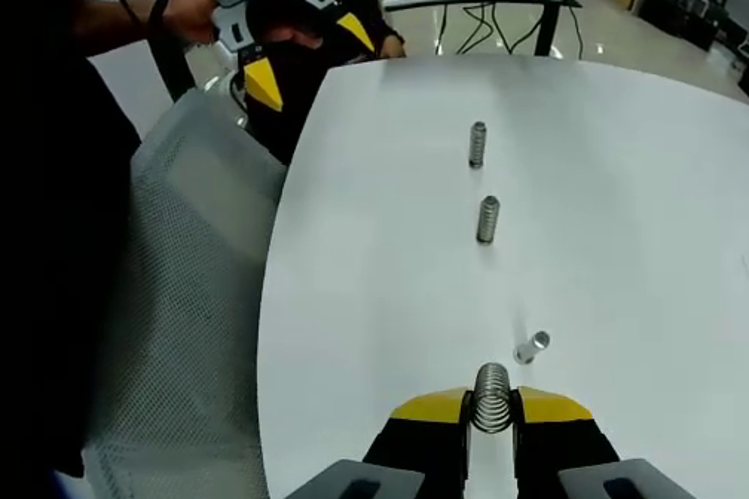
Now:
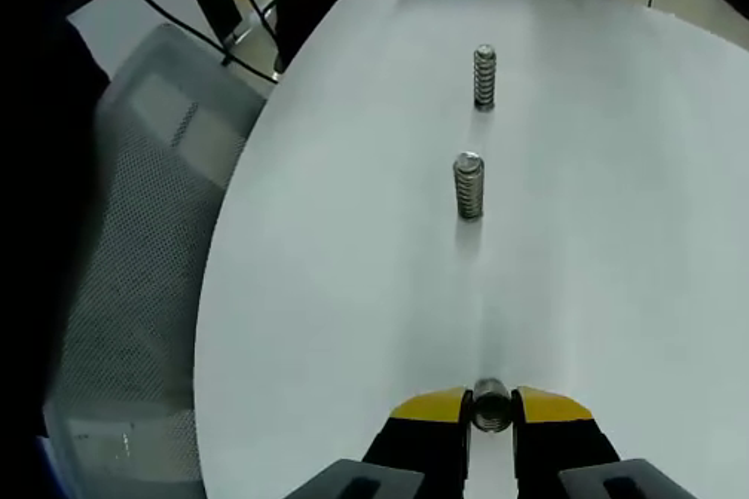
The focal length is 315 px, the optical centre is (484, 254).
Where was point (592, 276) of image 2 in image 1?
[574, 270]
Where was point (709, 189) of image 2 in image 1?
[645, 198]
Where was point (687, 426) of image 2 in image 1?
[669, 361]
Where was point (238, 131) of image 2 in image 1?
[265, 193]
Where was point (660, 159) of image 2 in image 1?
[605, 184]
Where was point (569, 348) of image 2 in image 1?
[571, 318]
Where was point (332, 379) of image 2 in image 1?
[404, 374]
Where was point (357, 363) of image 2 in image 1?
[423, 357]
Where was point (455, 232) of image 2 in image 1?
[474, 256]
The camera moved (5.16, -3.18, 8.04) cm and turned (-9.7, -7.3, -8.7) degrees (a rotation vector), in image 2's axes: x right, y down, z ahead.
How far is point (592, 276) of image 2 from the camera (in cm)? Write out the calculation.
In image 1: (574, 270)
Lens distortion: small
With the camera's turn undone = (574, 270) rotated by (9.7, 7.3, 8.7) degrees = (620, 233)
Disparity in y = 233 - 276 = -43 px
Pixels from centre = 233 - 254 = -21 px
Depth = (focal length · move down - pixels from centre · move ahead) / disparity = (315 · (-3.18) - (-21) · 8.04) / (-43) = (-1001.7 - (-168.84)) / (-43) = -832.86 / (-43) = 19.4 cm
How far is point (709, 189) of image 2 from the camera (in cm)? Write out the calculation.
In image 1: (645, 198)
Lens distortion: too large to triangulate
Depth by eye ≈ 22.0 cm
